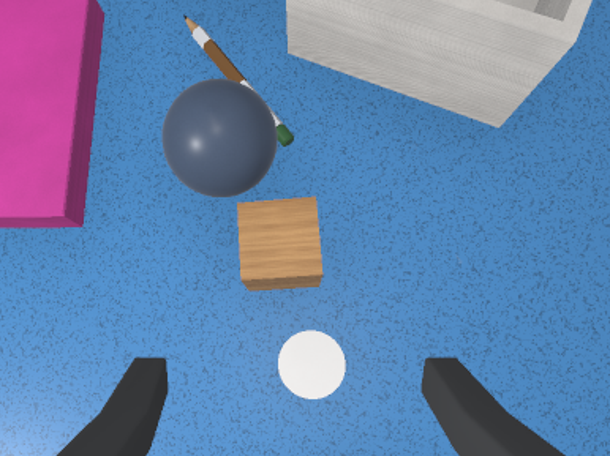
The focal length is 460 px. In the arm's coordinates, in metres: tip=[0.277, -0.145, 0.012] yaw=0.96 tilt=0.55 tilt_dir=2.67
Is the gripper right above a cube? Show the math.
Cube: at (280, 243)
Going straight down, the gripper lands at: (295, 366)
Offset right in the picture ≈ -0.005 m
Offset up in the picture ≈ 0.055 m
Picture right, in the arm's axes = (cos(yaw), sin(yaw)) = (cos(0.96), sin(0.96)) = (0.574, 0.819)
Picture up, in the arm's axes = (-sin(yaw), cos(yaw)) = (-0.819, 0.574)
Move = offset right × picture right + offset up × picture up = -0.005 × (0.574, 0.819) + 0.055 × (-0.819, 0.574) = (-0.048, 0.027) m
Target = tip + move = (0.277, -0.145) + (-0.048, 0.027) = (0.229, -0.118) m
Length of the move = √((-0.048)² + 0.027²) = 0.055 m
Lined up (within 0.02 m)? 0.055 ≥ 0.02, so no
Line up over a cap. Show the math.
Cap: at (312, 365)
Going straight down, the gripper lands at: (295, 366)
Offset right in the picture ≈ 0.008 m
Offset up in the picture ≈ 0.001 m
Picture right, in the arm's axes = (cos(yaw), sin(yaw)) = (cos(0.96), sin(0.96)) = (0.574, 0.819)
Picture up, in the arm's axes = (-sin(yaw), cos(yaw)) = (-0.819, 0.574)
Move = offset right × picture right + offset up × picture up = 0.008 × (0.574, 0.819) + 0.001 × (-0.819, 0.574) = (0.004, 0.007) m
Target = tip + move = (0.277, -0.145) + (0.004, 0.007) = (0.281, -0.138) m
Length of the move = √(0.004² + 0.007²) = 0.008 m
Lined up already (within 0.02 m)? 0.008 < 0.02, so yes
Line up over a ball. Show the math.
Ball: at (220, 138)
Going straight down, the gripper lands at: (295, 366)
Offset right in the picture ≈ -0.030 m
Offset up in the picture ≈ 0.099 m
Picture right, in the arm's axes = (cos(yaw), sin(yaw)) = (cos(0.96), sin(0.96)) = (0.574, 0.819)
Picture up, in the arm's axes = (-sin(yaw), cos(yaw)) = (-0.819, 0.574)
Move = offset right × picture right + offset up × picture up = -0.030 × (0.574, 0.819) + 0.099 × (-0.819, 0.574) = (-0.098, 0.032) m
Target = tip + move = (0.277, -0.145) + (-0.098, 0.032) = (0.179, -0.113) m
Length of the move = √((-0.098)² + 0.032²) = 0.103 m
Lined up already (within 0.02 m)? 0.103 ≥ 0.02, so no
